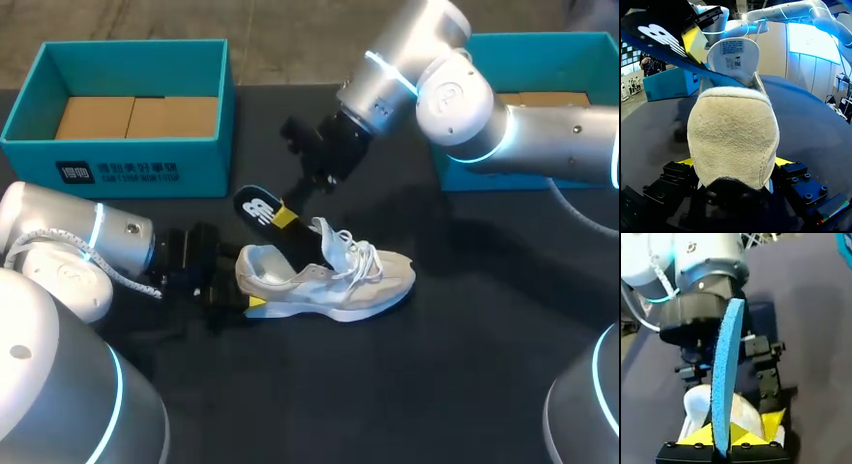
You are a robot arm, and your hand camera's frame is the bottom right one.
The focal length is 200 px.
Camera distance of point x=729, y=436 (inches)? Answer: 4 in
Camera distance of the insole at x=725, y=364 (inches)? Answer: 3 in
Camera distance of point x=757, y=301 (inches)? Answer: 17 in
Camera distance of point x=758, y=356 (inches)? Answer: 8 in
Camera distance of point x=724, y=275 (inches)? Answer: 8 in
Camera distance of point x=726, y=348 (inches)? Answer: 3 in
